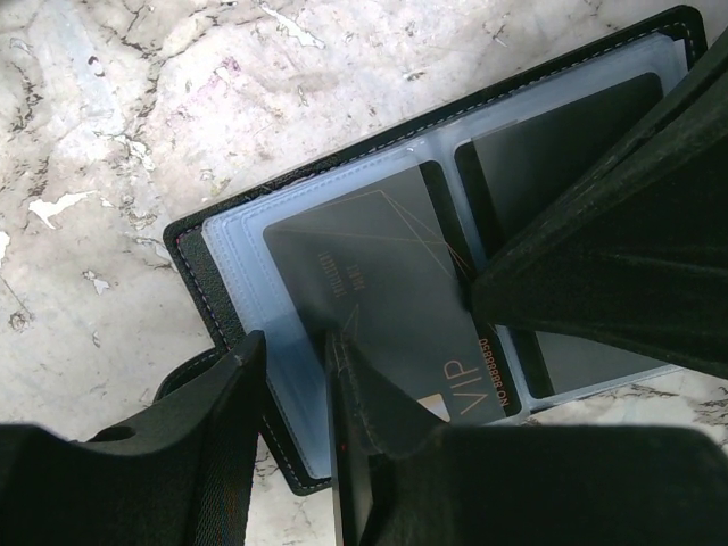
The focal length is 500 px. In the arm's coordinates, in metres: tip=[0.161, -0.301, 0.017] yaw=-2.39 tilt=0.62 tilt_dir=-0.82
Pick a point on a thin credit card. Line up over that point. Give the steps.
Thin credit card: pixel (370, 255)
Where the gripper would land: (295, 337)
Error right in the image ~ 0.022 m
Error up in the image ~ 0.026 m
Image right, in the arm's axes = (cos(yaw), sin(yaw)) = (cos(-2.39), sin(-2.39)) = (-0.731, -0.683)
Image up, in the arm's axes = (-sin(yaw), cos(yaw)) = (0.683, -0.731)
Move = error right * image right + error up * image up = 0.022 * (-0.731, -0.683) + 0.026 * (0.683, -0.731) = (0.002, -0.034) m
New position = tip + move = (0.161, -0.301) + (0.002, -0.034) = (0.163, -0.335) m
Length of the move = sqrt(0.002**2 + (-0.034)**2) = 0.034 m
Lined up already (within 0.02 m)? 0.034 >= 0.02, so no
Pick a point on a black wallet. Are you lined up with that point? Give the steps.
Black wallet: pixel (192, 249)
Where the gripper would land: (295, 337)
Error right in the image ~ -0.031 m
Error up in the image ~ 0.027 m
Image right, in the arm's axes = (cos(yaw), sin(yaw)) = (cos(-2.39), sin(-2.39)) = (-0.731, -0.683)
Image up, in the arm's axes = (-sin(yaw), cos(yaw)) = (0.683, -0.731)
Move = error right * image right + error up * image up = -0.031 * (-0.731, -0.683) + 0.027 * (0.683, -0.731) = (0.041, 0.001) m
New position = tip + move = (0.161, -0.301) + (0.041, 0.001) = (0.202, -0.300) m
Length of the move = sqrt(0.041**2 + 0.001**2) = 0.041 m
Lined up (within 0.02 m)? 0.041 >= 0.02, so no
